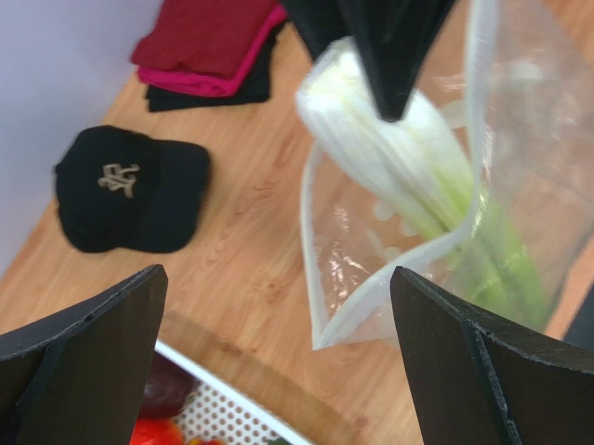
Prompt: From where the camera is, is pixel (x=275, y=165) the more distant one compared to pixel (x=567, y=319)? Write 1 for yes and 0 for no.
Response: 1

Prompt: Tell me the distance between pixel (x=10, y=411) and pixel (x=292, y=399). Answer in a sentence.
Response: That's roughly 41.6cm.

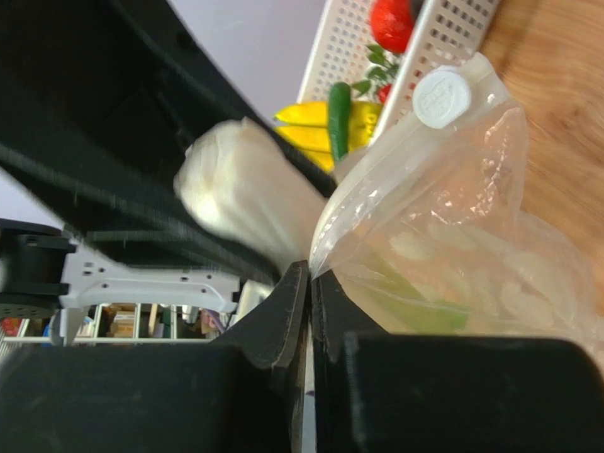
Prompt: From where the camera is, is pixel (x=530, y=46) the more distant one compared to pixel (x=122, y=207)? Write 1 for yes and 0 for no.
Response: 1

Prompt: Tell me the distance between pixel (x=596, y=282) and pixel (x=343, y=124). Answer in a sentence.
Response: That's roughly 31.0cm.

